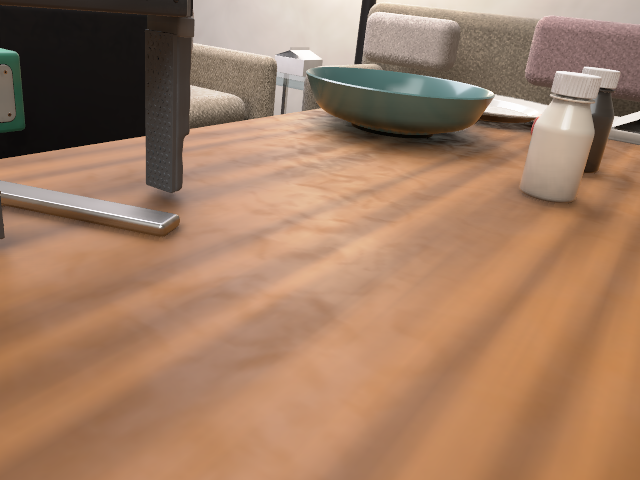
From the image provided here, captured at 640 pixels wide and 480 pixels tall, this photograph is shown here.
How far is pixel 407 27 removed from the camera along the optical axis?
2516 millimetres

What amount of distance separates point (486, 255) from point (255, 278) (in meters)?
0.146

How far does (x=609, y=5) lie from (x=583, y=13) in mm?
118

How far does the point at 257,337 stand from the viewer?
234 mm

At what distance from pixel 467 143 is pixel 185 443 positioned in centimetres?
55.4

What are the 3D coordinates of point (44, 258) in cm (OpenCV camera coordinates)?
(-13.4, 0.9, 27.8)

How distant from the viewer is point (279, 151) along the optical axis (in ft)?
1.728

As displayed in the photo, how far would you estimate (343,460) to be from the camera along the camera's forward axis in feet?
0.576

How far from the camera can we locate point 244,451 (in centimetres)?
17.5

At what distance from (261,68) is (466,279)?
221.9cm

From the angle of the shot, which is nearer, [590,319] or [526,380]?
[526,380]

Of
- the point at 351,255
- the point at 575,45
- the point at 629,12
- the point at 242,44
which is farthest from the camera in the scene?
the point at 242,44

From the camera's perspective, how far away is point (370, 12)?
9.615 ft

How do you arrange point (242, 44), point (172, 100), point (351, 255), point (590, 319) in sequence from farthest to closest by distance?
point (242, 44) > point (172, 100) > point (351, 255) > point (590, 319)

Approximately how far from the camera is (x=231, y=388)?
20.2 cm

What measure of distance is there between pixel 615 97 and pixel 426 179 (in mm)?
2057

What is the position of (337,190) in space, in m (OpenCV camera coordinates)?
(0.013, -0.038, 0.434)

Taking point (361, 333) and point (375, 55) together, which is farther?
point (375, 55)

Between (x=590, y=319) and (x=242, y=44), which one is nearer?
(x=590, y=319)

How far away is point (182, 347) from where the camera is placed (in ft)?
0.728

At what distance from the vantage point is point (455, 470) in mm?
177

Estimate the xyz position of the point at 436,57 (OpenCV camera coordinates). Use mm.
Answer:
(506, -792, 2486)

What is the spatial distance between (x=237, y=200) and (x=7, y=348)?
199 mm
